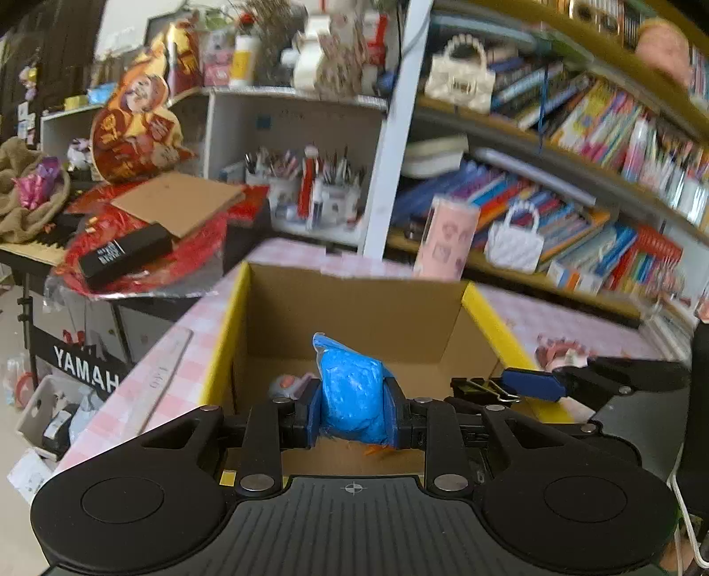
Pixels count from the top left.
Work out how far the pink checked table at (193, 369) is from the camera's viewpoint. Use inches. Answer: I'd say 12.9 inches.
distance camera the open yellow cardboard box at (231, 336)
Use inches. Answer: 9.1 inches, roughly.
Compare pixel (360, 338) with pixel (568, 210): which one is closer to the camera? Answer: The closer one is pixel (360, 338).
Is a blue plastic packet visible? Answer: Yep.
